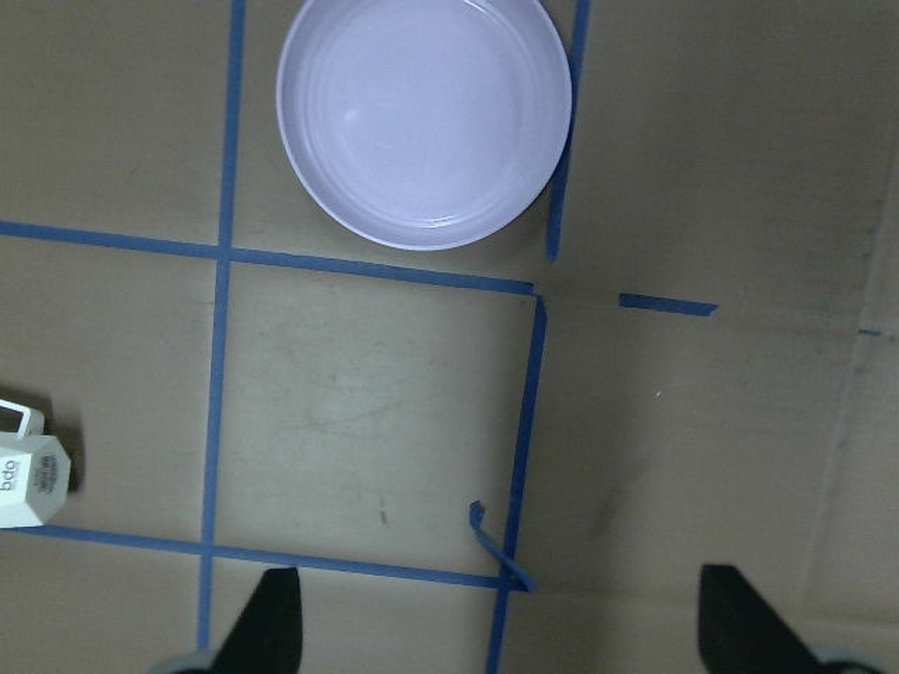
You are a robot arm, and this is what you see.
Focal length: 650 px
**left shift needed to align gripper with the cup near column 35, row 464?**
Yes.

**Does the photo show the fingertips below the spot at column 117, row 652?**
No.

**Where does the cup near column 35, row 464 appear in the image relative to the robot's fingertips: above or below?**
Above.

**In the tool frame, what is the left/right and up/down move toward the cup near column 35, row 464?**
Left by 310 millimetres and down by 63 millimetres.

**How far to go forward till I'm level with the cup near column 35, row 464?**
Roughly 296 millimetres.

